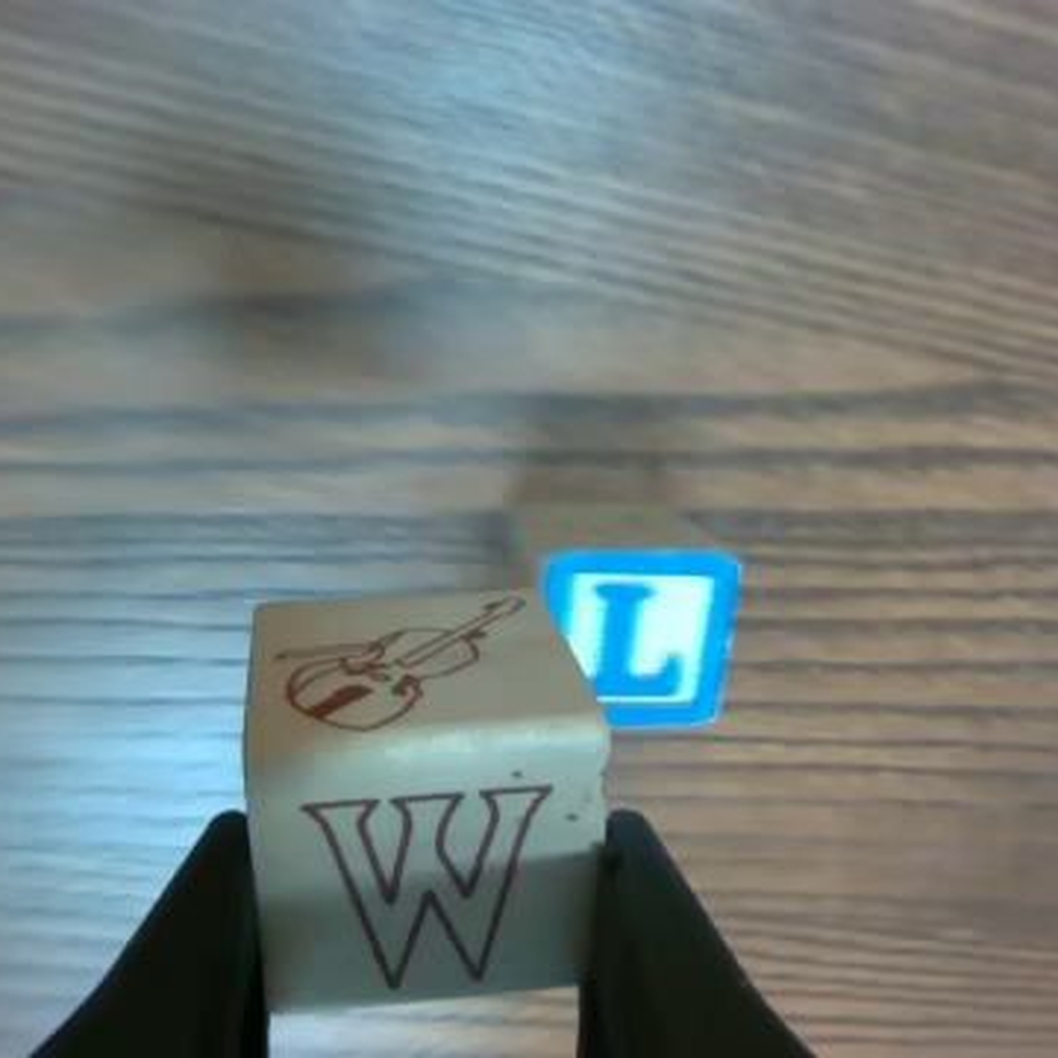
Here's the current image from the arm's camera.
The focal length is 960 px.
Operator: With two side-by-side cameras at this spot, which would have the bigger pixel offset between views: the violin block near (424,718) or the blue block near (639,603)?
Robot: the violin block
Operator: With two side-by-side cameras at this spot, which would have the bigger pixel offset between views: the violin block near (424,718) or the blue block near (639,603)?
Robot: the violin block
